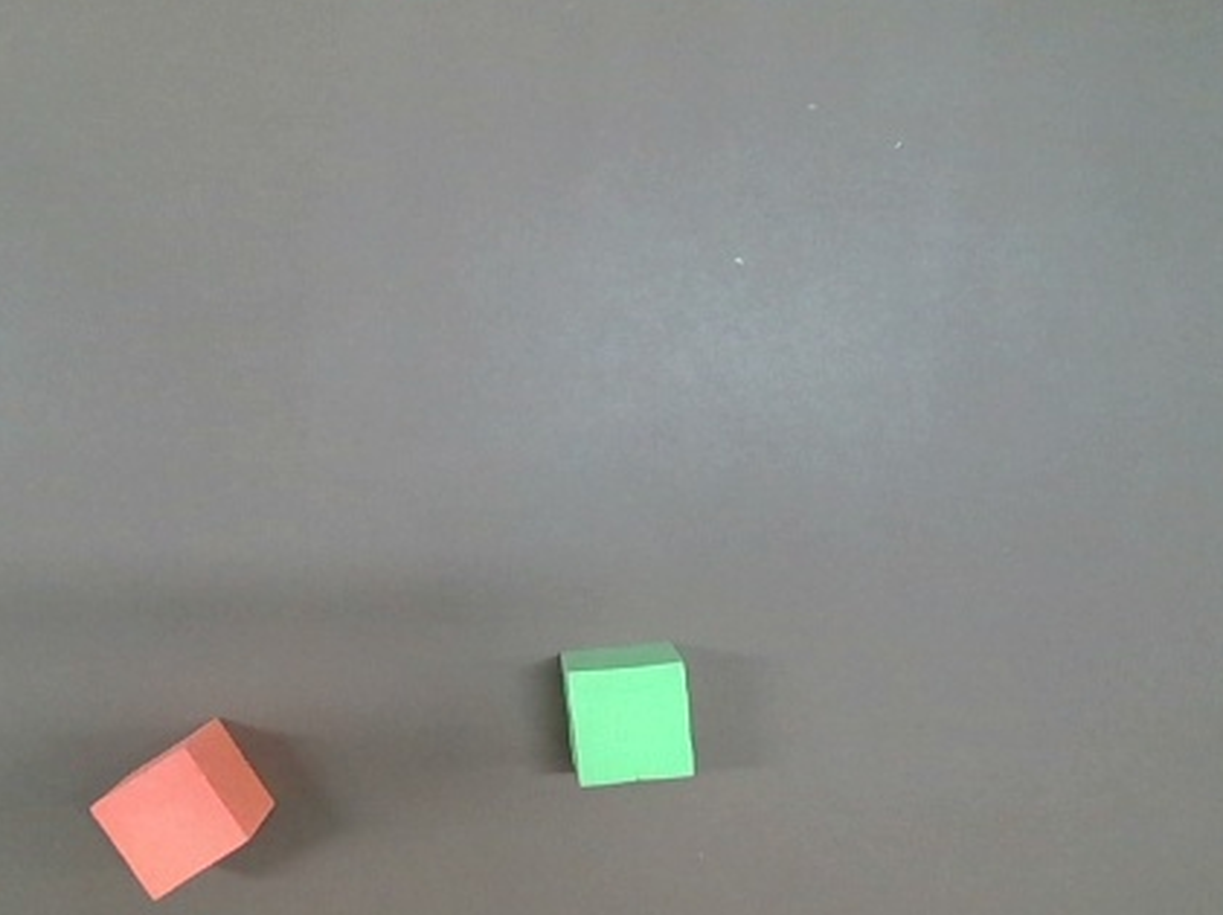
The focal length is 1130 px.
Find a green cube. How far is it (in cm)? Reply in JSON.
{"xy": [628, 695], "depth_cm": 56.1}
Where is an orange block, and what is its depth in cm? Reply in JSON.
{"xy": [196, 800], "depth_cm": 57.6}
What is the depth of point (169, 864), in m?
0.580
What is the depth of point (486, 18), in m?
0.578
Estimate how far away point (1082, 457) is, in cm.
60.3
